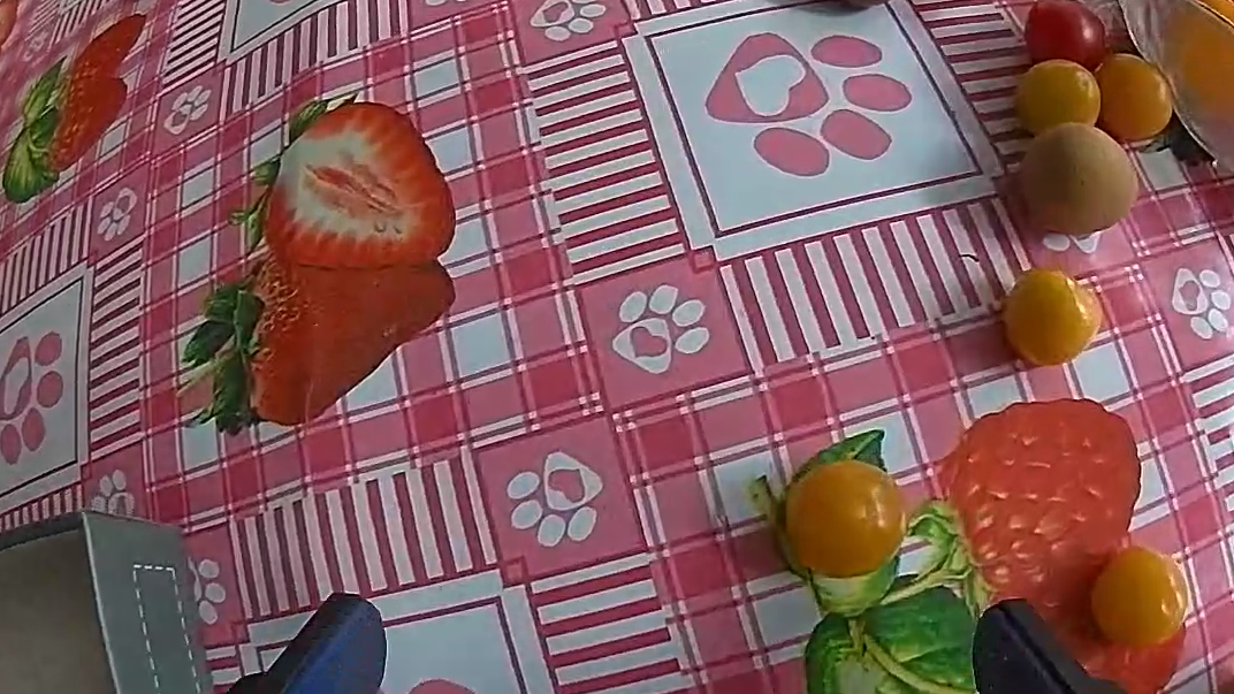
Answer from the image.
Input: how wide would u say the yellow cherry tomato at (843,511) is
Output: 0.022 metres.
